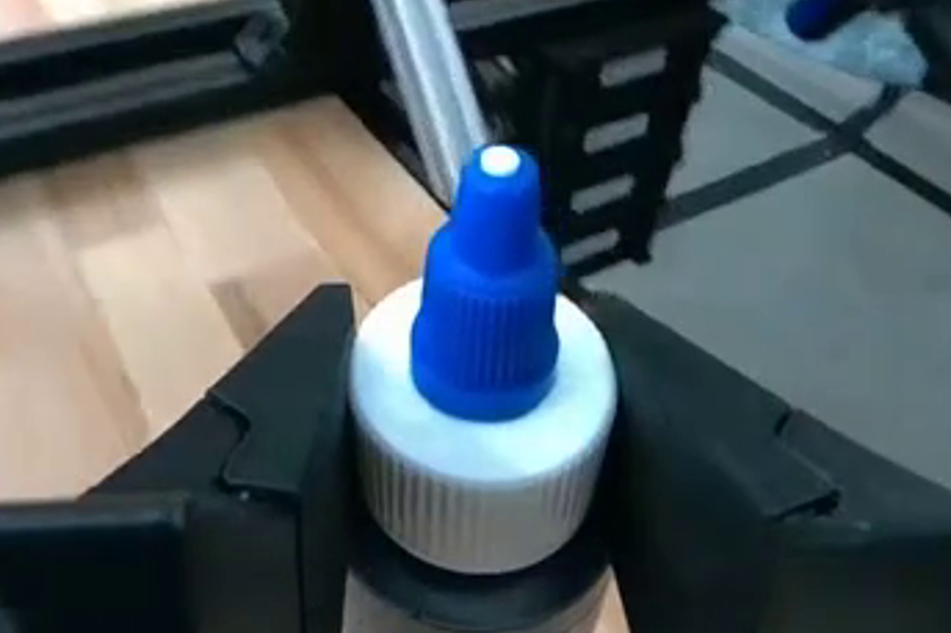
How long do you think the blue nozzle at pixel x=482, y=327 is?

0.026 m.

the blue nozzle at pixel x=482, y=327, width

0.012 m.

